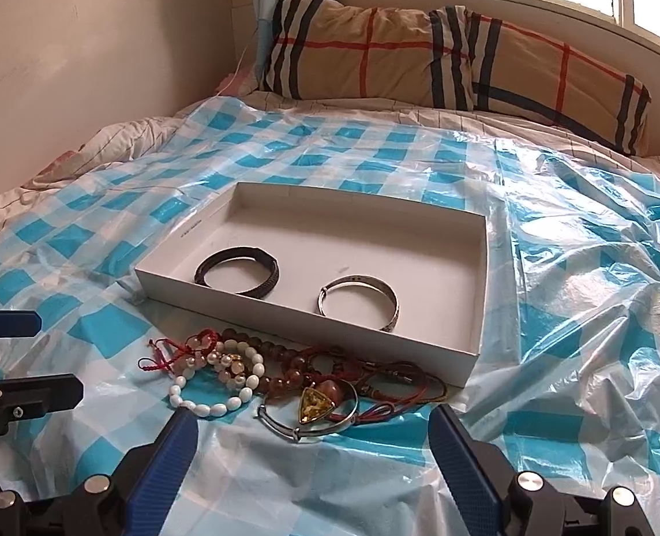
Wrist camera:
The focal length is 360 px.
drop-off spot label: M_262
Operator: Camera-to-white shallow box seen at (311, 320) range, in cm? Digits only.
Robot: 23.5
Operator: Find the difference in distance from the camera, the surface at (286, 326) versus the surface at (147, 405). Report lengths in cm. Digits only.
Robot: 5.8
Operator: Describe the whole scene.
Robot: A bed is covered with a shiny blue and white checked plastic sheet, with two tan plaid pillows at the far end. A shallow white box holding two bracelets sits on the sheet, and a pile of beaded, corded and metal bracelets lies in front of it. Dark gripper parts show along the left and bottom edges.
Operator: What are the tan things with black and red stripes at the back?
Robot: They are two plaid pillows.
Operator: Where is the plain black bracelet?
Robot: In the white box
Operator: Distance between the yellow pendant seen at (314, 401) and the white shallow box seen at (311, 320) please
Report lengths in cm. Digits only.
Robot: 6.2
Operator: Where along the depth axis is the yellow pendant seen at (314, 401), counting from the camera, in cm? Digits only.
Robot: 18.7
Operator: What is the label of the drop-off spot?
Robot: M_262
